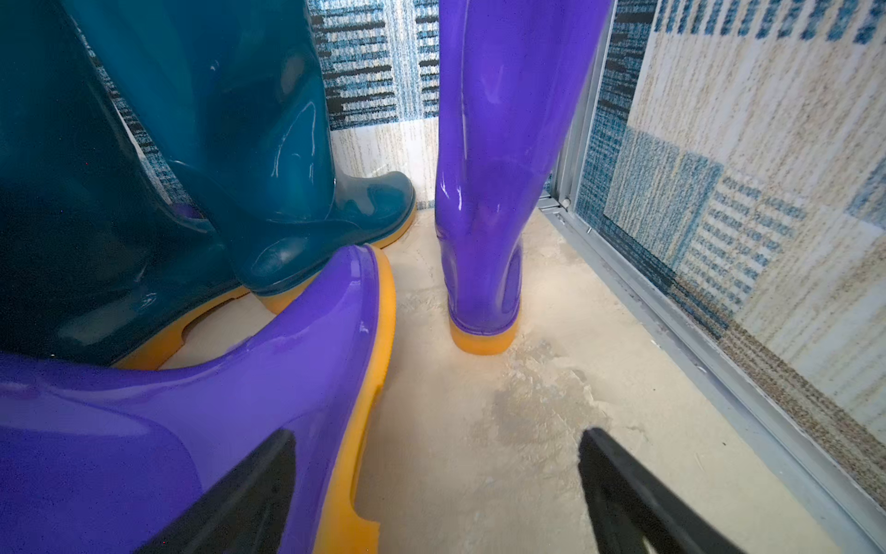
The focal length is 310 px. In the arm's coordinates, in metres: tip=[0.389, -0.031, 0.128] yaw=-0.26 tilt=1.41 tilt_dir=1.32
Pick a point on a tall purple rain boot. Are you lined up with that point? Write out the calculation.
Tall purple rain boot: pixel (515, 47)
Spot straight below the gripper: below the image
Offset right in the image ≈ 0.039 m
Offset up in the image ≈ 0.116 m
Image right, in the arm's axes = (cos(yaw), sin(yaw)) = (cos(-0.26), sin(-0.26)) = (0.966, -0.257)
Image up, in the arm's axes = (-sin(yaw), cos(yaw)) = (0.257, 0.966)
Move = offset right · image right + offset up · image up = 0.039 · (0.966, -0.257) + 0.116 · (0.257, 0.966) = (0.067, 0.102) m
Target = tip + move = (0.389, -0.031) + (0.067, 0.102) = (0.456, 0.071) m
Length of the move = √(0.067² + 0.102²) = 0.122 m
Lined up (within 0.02 m)? 0.122 ≥ 0.02, so no
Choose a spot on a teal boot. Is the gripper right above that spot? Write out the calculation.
Teal boot: pixel (213, 68)
Spot straight below the gripper: below the image
Offset right in the image ≈ -0.138 m
Offset up in the image ≈ 0.186 m
Image right, in the arm's axes = (cos(yaw), sin(yaw)) = (cos(-0.26), sin(-0.26)) = (0.966, -0.257)
Image up, in the arm's axes = (-sin(yaw), cos(yaw)) = (0.257, 0.966)
Move = offset right · image right + offset up · image up = -0.138 · (0.966, -0.257) + 0.186 · (0.257, 0.966) = (-0.086, 0.215) m
Target = tip + move = (0.389, -0.031) + (-0.086, 0.215) = (0.303, 0.184) m
Length of the move = √((-0.086)² + 0.215²) = 0.232 m
Lined up (within 0.02 m)? 0.232 ≥ 0.02, so no
